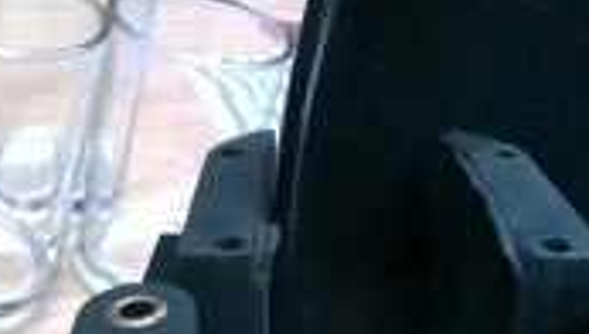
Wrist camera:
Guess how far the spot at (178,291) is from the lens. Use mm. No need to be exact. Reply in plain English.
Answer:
Along the camera's viewing axis, the spot at (178,291) is 74 mm out.
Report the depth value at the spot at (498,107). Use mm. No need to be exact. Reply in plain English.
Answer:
Looking through the camera, the spot at (498,107) is about 125 mm away.
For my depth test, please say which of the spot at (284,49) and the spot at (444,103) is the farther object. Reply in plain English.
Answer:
Of the spot at (284,49) and the spot at (444,103), the one with the larger depth is the spot at (284,49).
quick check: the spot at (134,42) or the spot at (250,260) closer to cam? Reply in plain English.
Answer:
Depth-wise, of the spot at (134,42) and the spot at (250,260), the nearer is the spot at (250,260).
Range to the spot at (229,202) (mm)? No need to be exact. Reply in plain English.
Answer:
Measured from the camera, the spot at (229,202) is 87 mm away.
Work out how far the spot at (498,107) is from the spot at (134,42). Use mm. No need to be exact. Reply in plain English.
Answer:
In the real scene, the spot at (498,107) and the spot at (134,42) are separated by 133 mm, point to point.
